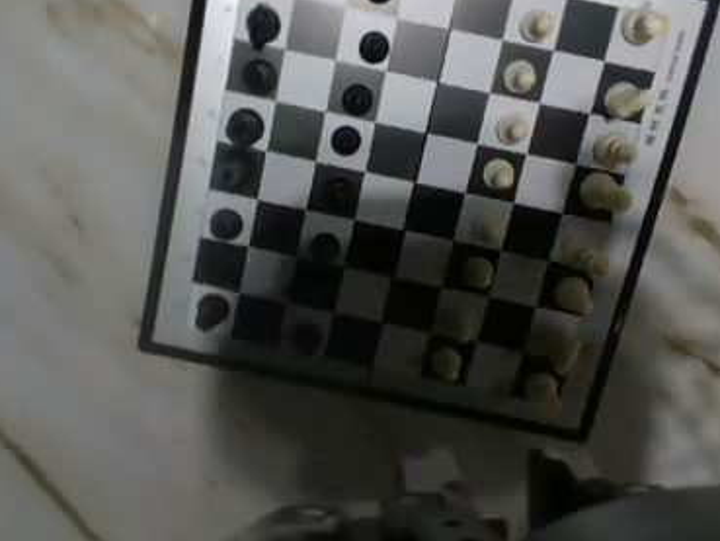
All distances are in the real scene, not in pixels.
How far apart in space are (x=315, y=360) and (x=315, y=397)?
0.029m

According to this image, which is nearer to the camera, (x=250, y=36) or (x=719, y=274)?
(x=250, y=36)

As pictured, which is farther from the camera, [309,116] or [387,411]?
[387,411]

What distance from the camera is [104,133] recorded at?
404 mm

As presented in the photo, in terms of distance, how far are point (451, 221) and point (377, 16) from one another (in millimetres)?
95

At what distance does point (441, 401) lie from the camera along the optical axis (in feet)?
1.384

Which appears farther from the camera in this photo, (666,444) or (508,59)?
(666,444)

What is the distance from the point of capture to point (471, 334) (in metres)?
0.411

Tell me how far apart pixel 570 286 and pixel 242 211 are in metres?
0.153

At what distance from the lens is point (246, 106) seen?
0.388m

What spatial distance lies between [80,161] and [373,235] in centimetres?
14.0

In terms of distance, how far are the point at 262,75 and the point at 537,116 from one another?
0.122 meters

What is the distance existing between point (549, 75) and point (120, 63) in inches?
7.51

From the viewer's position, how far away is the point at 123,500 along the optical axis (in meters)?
0.449

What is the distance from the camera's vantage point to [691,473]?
0.450 metres

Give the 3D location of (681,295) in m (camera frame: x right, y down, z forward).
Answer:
(0.154, 0.012, 0.427)

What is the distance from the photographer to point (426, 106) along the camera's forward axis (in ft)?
1.274

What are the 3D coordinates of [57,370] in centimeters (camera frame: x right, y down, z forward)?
(-14.9, 4.9, 43.2)

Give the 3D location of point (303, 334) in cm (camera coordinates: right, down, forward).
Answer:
(-2.7, 3.0, 41.3)

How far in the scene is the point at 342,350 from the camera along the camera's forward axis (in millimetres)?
414

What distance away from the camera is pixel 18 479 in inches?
17.52
